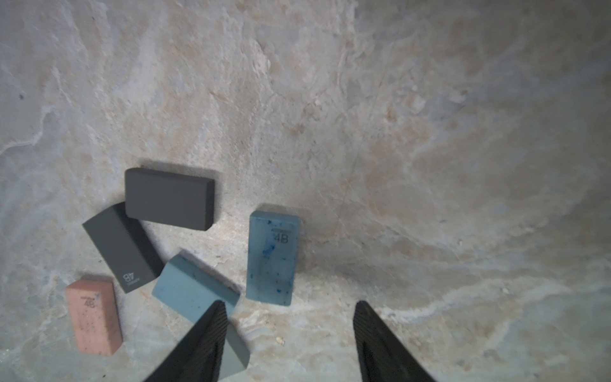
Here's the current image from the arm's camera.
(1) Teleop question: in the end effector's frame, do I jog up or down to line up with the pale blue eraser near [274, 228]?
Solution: up
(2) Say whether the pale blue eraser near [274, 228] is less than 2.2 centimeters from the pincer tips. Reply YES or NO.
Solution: NO
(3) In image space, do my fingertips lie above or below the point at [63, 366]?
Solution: above
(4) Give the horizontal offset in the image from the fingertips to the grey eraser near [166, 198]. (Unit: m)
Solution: 0.064 meters left
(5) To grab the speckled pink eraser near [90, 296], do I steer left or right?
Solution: left
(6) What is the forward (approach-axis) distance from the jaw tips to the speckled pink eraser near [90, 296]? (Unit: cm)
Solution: about 2.5 centimeters
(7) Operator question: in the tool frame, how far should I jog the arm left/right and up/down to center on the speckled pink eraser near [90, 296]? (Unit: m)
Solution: 0.121 meters left, then 0.022 meters down
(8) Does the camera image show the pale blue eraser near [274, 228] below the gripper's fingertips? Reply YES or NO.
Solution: NO
